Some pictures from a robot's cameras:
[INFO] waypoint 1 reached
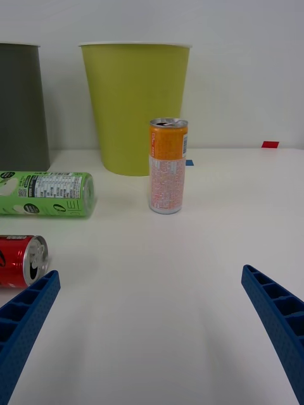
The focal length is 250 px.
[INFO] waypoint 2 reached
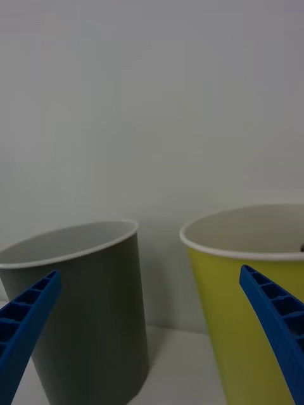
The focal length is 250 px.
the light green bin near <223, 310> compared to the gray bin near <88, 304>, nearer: the light green bin
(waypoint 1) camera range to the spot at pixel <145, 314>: 23 cm
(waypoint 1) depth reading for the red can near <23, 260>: 23 cm
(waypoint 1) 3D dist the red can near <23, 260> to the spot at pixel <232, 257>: 23 cm
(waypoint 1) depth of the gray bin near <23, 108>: 43 cm
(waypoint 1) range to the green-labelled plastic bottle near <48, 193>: 34 cm
